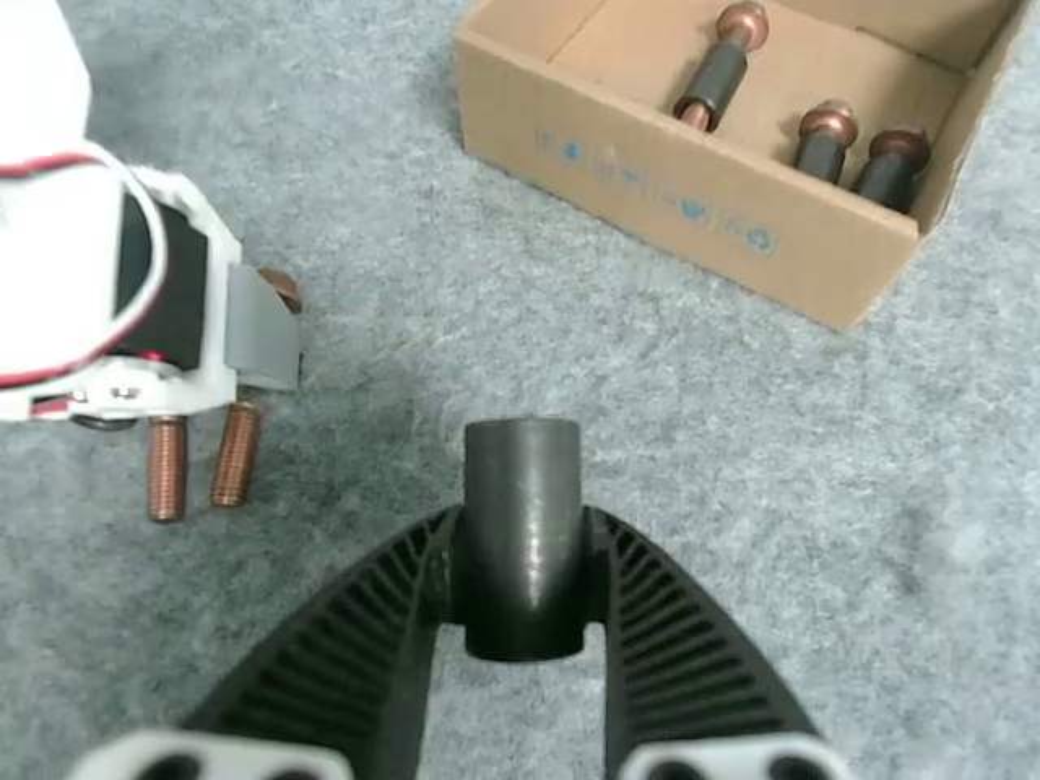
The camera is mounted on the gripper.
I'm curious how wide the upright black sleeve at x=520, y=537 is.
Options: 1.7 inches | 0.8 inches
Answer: 0.8 inches
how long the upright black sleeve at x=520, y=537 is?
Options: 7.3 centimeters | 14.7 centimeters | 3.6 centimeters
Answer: 3.6 centimeters
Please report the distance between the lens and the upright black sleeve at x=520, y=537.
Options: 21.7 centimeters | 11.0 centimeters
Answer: 11.0 centimeters
